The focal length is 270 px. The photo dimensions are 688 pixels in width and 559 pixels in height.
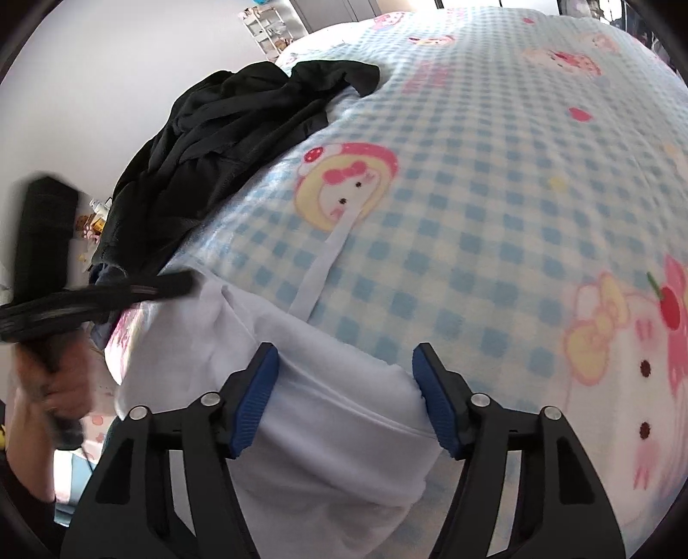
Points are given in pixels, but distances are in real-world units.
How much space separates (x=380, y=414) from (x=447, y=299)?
76 millimetres

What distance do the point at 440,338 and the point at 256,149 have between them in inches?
11.36

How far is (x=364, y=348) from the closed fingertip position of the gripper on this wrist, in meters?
0.02

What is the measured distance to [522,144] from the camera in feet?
0.59

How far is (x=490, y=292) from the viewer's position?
135 millimetres

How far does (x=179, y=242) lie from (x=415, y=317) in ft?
0.89

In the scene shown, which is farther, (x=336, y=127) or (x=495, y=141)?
(x=336, y=127)

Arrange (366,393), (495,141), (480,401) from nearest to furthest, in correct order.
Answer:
(480,401)
(366,393)
(495,141)

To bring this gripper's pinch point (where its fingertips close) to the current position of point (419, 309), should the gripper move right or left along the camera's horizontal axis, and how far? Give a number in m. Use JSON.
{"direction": "right", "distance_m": 0.042}

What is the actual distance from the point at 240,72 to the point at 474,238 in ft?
1.43

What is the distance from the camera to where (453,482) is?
0.298 ft

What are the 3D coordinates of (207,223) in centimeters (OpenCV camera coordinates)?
(-16.2, -6.9, 27.9)

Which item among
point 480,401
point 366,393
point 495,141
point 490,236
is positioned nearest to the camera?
point 480,401

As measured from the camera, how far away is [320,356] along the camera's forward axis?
125 mm

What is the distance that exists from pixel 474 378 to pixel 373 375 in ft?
0.18

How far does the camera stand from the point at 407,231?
179 mm

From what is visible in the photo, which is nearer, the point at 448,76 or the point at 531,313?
the point at 531,313

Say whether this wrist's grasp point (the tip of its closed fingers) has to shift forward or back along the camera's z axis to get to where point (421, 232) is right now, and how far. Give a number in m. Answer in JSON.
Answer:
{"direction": "forward", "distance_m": 0.045}

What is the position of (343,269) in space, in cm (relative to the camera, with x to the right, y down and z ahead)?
(0.0, -0.9, 18.2)

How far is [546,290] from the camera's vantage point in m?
0.12

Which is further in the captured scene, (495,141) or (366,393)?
(495,141)

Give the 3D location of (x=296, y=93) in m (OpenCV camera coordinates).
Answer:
(-0.071, -0.283, 0.319)

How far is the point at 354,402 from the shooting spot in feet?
0.35

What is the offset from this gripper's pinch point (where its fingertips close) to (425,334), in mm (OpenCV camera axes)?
(44, -8, 9)

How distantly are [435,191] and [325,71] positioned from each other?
1.105ft

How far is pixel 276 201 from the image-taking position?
0.26m

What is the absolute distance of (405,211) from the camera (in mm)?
190
